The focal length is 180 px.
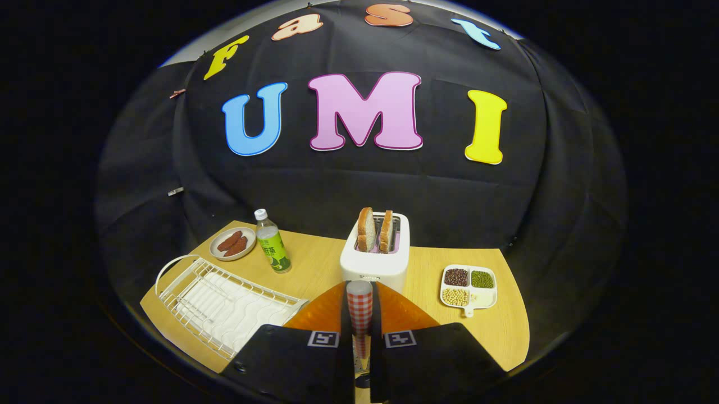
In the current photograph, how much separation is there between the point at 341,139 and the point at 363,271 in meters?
0.43

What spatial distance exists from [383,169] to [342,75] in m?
0.37

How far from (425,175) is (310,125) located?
401 millimetres

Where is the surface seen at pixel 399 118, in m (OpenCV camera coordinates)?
(0.101, -0.300, 0.460)

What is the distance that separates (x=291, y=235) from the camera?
2.030 ft

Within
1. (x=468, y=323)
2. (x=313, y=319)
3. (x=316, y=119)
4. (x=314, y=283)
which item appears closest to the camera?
(x=313, y=319)

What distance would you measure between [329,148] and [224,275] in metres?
0.56

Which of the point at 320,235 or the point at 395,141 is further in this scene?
the point at 320,235

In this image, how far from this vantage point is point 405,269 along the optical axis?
286 mm

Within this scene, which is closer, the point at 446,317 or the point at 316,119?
the point at 446,317

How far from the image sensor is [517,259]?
0.59 metres

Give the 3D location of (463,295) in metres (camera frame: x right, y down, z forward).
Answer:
(0.231, 0.231, 0.339)

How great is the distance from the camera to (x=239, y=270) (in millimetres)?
438

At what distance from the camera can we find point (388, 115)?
1.511ft

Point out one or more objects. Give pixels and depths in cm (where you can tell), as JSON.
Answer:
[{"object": "spoon", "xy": [359, 311]}, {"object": "small dish", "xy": [232, 243], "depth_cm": 52.9}]

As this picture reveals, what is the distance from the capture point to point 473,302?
315mm

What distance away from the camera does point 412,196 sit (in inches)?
23.04

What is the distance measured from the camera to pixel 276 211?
0.69 metres
